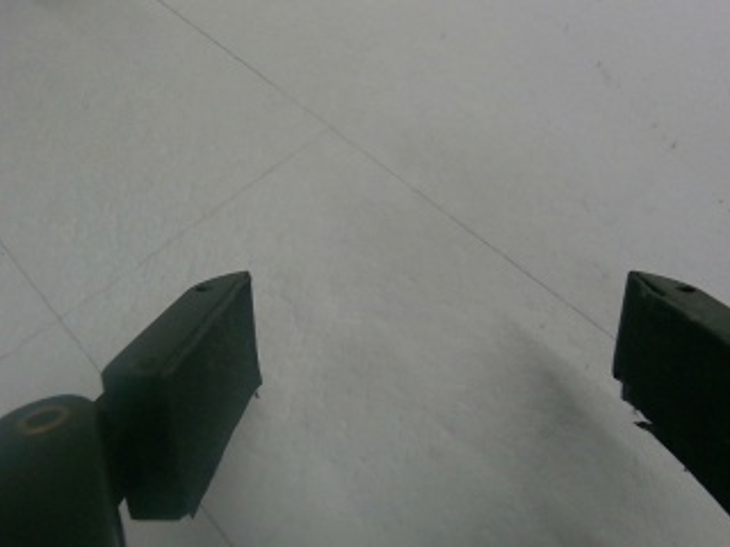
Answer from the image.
**Question:** Estimate depth: the spot at (398, 169).
**Answer:** 15.2 centimetres

**Question:** Estimate depth: the spot at (644, 158).
**Answer:** 15.2 centimetres

**Question:** Estimate depth: the spot at (108, 197).
**Answer:** 14.9 centimetres

